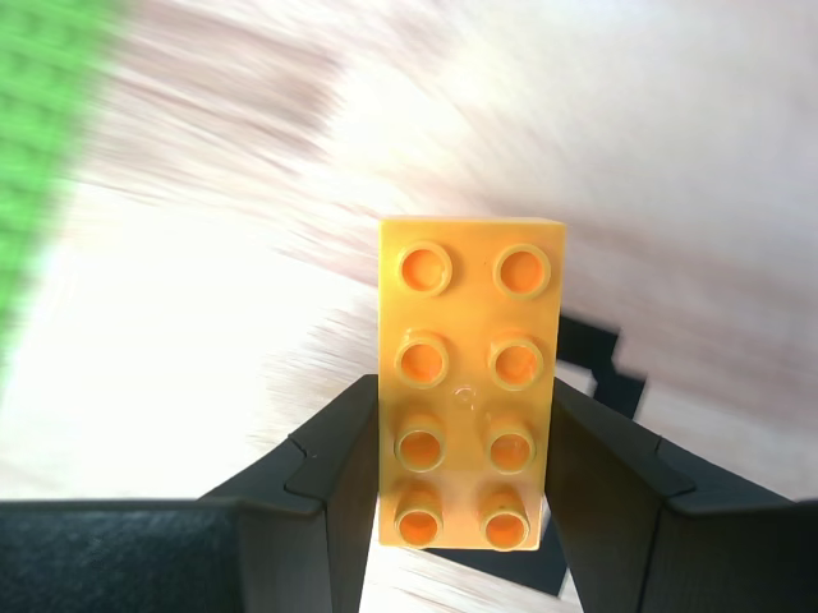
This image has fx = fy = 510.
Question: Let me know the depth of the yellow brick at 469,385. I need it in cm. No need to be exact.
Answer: 9

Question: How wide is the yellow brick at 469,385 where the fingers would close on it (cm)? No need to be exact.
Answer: 3

